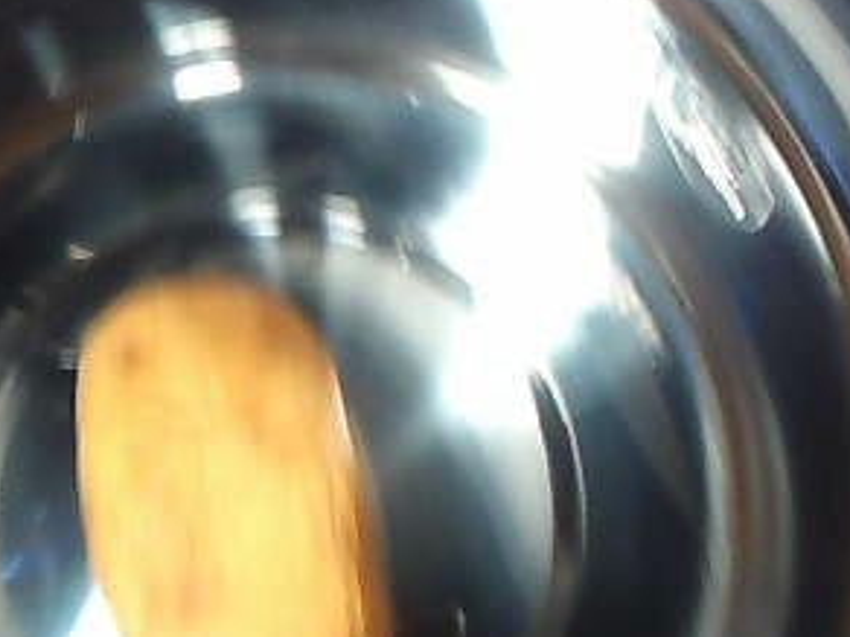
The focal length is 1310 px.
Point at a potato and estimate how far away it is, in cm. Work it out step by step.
Location: (225, 498)
Edges: (92, 555), (369, 502)
Size in pixels = √((369 − 92)² + (555 − 502)²) = 282 px
Actual size ≈ 4.9 cm
Depth = focal length × actual size ÷ size in pixels = 1310 × 4.9 ÷ 282 = 22.8 cm
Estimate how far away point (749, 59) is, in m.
0.190
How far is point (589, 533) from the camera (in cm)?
26.4
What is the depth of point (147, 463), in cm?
22.5
